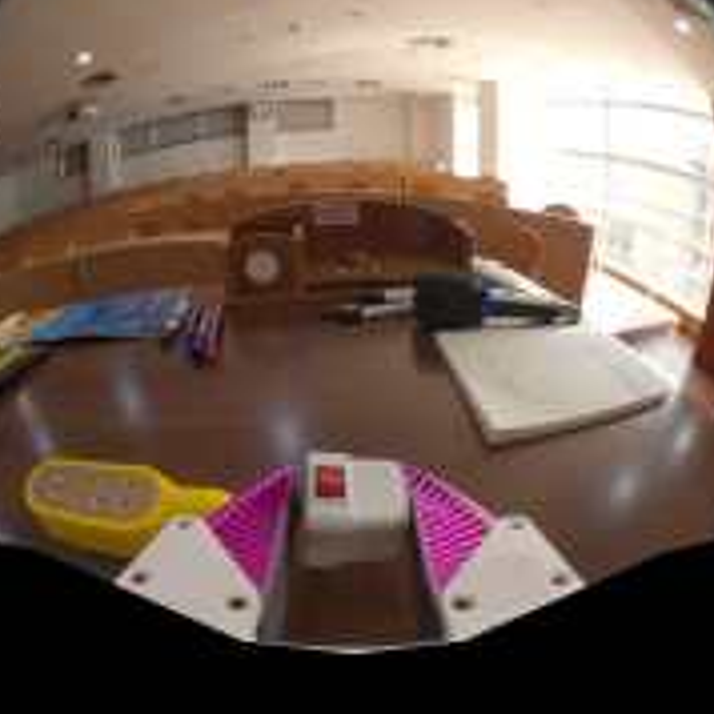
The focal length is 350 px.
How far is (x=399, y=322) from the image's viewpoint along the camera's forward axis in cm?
46.9

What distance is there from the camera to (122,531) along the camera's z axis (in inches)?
6.13

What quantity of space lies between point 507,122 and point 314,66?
121.28 inches

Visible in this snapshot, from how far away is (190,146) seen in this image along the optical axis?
5.422 metres

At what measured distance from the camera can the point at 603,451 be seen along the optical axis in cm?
24.4

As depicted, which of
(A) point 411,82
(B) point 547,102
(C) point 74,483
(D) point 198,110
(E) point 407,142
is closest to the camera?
(C) point 74,483

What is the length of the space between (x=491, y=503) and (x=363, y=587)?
10.6 centimetres

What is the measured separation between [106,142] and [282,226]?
7.636 meters

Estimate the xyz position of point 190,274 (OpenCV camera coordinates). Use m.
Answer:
(-1.021, -0.493, 1.941)

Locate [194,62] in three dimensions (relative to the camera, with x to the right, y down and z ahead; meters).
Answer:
(-1.743, -3.106, 2.377)

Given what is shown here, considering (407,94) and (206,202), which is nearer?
(206,202)

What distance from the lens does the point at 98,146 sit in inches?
182.42

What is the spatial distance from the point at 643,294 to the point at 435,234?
415.7 cm

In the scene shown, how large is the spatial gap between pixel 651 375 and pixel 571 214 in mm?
2716

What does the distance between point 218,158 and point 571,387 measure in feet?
23.800

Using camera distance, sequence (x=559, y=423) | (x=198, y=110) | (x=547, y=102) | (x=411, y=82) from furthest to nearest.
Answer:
(x=198, y=110) → (x=411, y=82) → (x=547, y=102) → (x=559, y=423)

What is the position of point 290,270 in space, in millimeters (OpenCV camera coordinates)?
(-100, -129, 511)

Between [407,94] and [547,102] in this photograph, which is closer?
[547,102]

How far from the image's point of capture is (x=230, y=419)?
11.87 inches

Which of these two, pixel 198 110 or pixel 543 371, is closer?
pixel 543 371

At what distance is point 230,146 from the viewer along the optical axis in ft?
18.435

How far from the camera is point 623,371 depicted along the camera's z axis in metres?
0.333

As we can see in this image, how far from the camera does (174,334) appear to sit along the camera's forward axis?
0.442 metres
